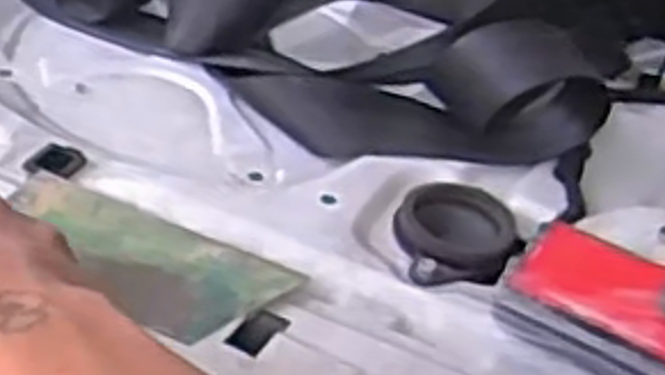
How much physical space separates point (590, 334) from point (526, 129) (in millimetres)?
169

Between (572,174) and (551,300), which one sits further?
(572,174)

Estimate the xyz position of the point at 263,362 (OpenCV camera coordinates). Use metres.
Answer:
(-0.029, 0.072, 0.537)

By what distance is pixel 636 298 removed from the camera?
0.560 meters

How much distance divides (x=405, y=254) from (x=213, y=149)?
0.434 feet

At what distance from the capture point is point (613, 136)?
0.724 meters

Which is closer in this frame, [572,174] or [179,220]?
[179,220]

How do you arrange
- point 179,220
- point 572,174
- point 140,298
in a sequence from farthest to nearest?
point 572,174, point 179,220, point 140,298

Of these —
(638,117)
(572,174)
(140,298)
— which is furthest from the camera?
(638,117)

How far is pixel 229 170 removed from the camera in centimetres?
66.4

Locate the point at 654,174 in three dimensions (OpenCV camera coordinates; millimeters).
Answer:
(170, -7, 697)

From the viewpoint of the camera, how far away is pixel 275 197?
0.635m

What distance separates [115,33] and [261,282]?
251 mm

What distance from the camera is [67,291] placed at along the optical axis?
32.4 cm

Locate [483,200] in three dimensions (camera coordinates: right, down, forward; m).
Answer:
(0.074, 0.006, 0.644)

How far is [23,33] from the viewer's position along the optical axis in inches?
29.41

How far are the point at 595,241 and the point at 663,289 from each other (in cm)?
4.8

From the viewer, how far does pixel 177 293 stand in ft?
1.845

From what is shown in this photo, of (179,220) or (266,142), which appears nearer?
(179,220)

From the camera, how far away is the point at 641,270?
0.573 metres

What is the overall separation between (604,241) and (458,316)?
7.5cm

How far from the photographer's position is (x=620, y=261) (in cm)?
57.8
